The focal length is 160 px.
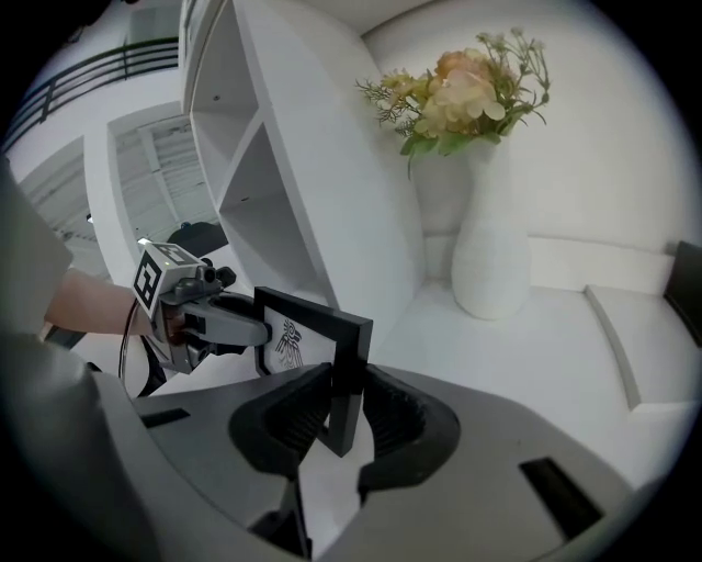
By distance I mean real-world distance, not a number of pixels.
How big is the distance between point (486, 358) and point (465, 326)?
51mm

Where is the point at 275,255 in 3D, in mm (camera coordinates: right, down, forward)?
(-163, -62, 352)

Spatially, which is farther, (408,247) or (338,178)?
(408,247)

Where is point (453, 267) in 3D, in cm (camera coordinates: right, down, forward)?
(13.5, -2.0, 19.1)

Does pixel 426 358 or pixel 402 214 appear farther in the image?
pixel 402 214

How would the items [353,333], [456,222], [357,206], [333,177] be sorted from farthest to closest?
[456,222] > [357,206] > [333,177] > [353,333]

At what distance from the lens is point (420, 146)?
0.12 meters

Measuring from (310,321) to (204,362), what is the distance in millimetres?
316

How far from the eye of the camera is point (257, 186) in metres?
0.22

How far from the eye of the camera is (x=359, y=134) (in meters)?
0.13

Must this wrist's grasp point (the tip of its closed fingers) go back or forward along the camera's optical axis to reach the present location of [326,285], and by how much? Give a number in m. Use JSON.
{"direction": "forward", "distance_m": 0.026}

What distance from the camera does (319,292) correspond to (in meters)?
0.35

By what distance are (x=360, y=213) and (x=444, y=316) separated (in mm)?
172

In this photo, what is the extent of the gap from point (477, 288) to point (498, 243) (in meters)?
0.06

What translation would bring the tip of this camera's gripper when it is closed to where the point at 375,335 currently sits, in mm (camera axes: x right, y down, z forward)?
(39, 8, 78)

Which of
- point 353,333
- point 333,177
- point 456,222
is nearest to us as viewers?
point 353,333

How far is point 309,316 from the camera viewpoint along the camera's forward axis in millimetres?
115

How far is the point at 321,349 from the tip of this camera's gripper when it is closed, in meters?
0.01

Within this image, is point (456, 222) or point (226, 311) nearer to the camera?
point (226, 311)

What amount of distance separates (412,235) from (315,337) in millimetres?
202

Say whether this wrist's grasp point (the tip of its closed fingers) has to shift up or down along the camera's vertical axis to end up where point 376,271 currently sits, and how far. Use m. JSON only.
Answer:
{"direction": "up", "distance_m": 0.064}

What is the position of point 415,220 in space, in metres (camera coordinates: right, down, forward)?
(0.103, -0.096, 0.235)

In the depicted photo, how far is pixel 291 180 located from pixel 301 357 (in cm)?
13.0

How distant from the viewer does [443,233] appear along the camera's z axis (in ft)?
0.84

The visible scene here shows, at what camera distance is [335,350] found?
10.4cm

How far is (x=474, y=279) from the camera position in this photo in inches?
6.31

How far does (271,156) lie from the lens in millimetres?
143
